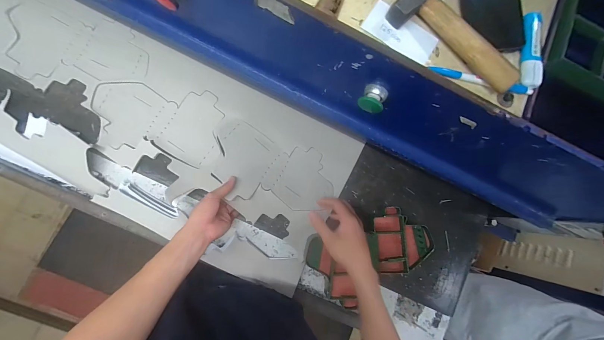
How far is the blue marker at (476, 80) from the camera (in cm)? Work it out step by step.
Opposite edges: (430, 70), (533, 91)
Physical size across the line of sight ≈ 13.3 cm
Size in the image = √((533 - 430)² + (91 - 70)²) = 105 px
Focal length ≈ 260 px
Depth = focal length × physical size / size in the image = 260 × 13.3 / 105 = 32.9 cm
